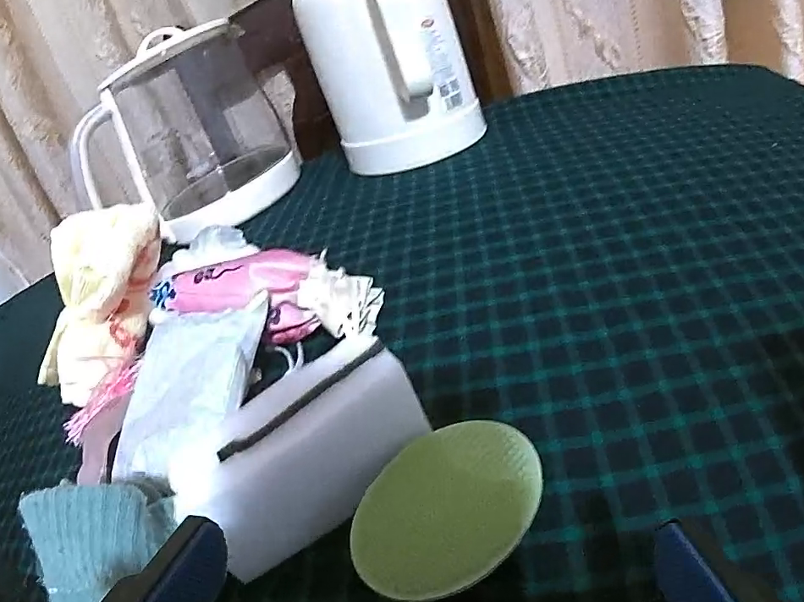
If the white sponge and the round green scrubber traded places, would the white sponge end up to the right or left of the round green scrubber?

right

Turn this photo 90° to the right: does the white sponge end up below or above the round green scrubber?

above

